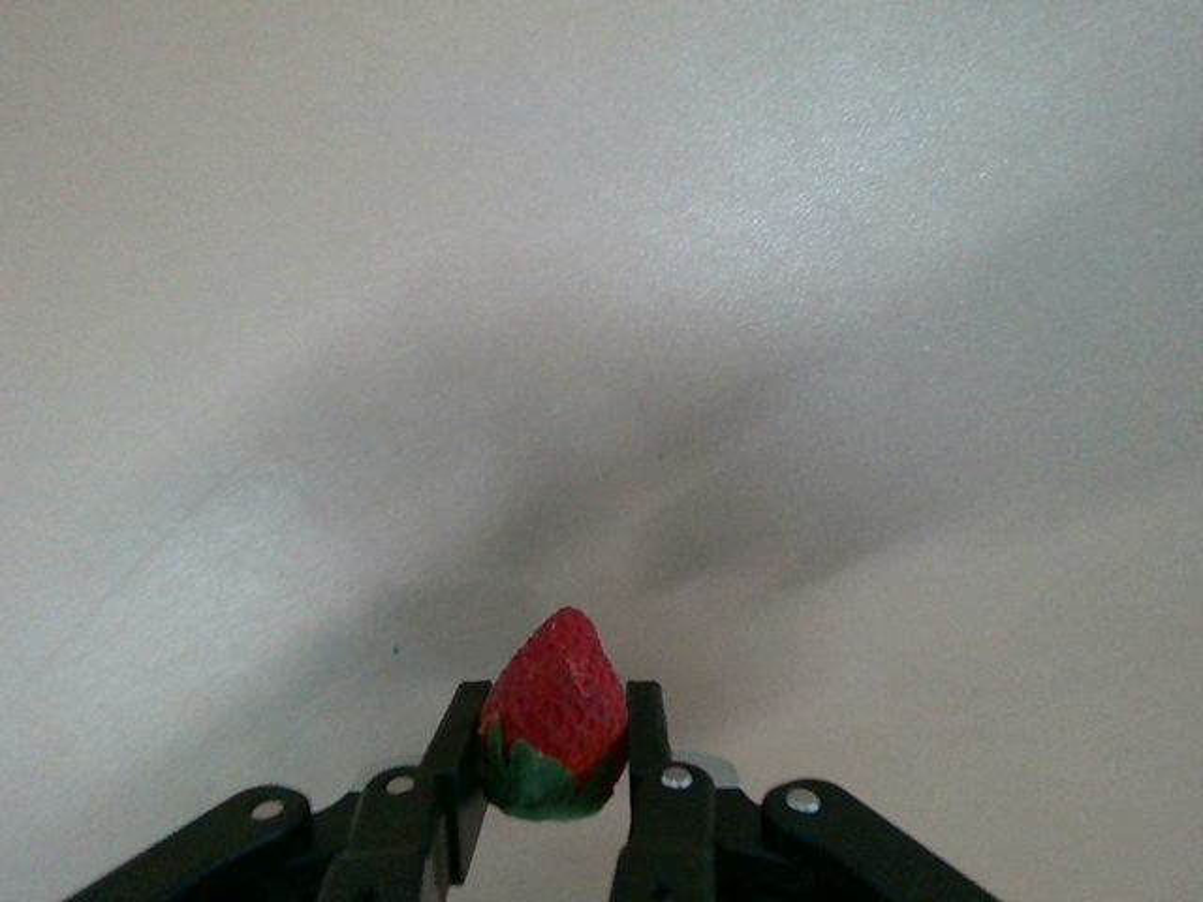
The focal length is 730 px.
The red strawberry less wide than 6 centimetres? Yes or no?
yes
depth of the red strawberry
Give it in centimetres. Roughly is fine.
13 centimetres.
